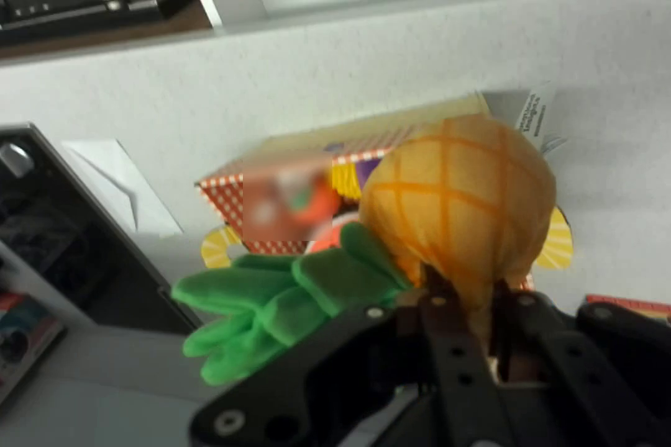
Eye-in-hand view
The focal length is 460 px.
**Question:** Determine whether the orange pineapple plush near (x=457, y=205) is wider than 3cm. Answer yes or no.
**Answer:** yes

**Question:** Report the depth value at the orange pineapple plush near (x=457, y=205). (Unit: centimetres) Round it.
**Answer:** 15

